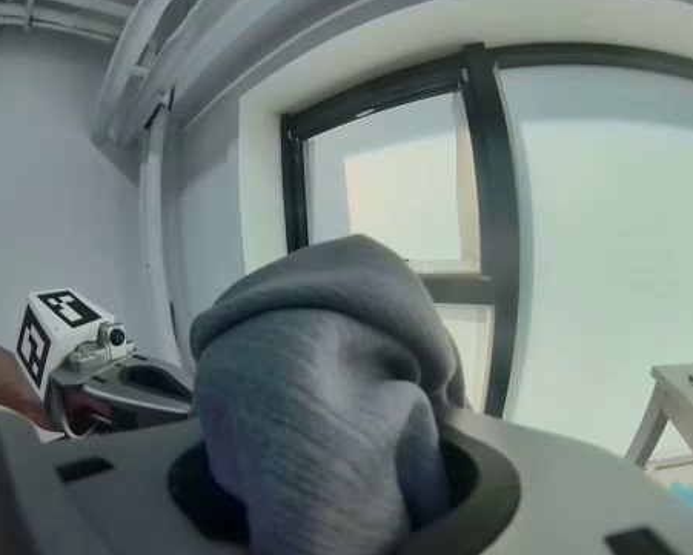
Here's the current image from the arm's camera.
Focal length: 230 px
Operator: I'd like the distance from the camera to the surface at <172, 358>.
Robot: Approximately 45.4 in.
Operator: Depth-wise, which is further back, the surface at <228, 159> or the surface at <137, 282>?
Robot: The surface at <137, 282>.
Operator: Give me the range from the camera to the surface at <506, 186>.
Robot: Approximately 24.8 in.
